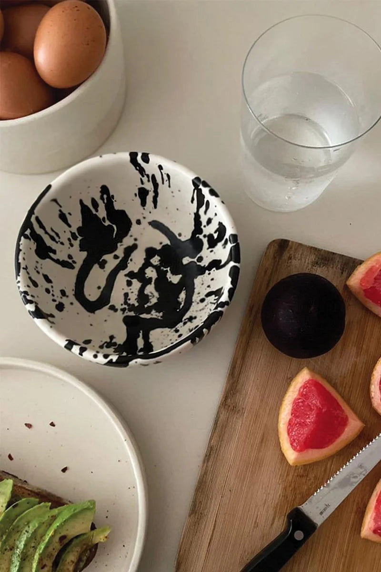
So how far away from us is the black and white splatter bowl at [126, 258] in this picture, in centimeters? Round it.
61
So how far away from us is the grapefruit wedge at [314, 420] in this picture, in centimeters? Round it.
57
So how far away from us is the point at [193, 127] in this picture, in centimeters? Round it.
63
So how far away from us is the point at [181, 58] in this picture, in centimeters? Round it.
65
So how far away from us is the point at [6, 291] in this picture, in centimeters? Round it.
60
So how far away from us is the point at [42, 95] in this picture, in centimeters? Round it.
57
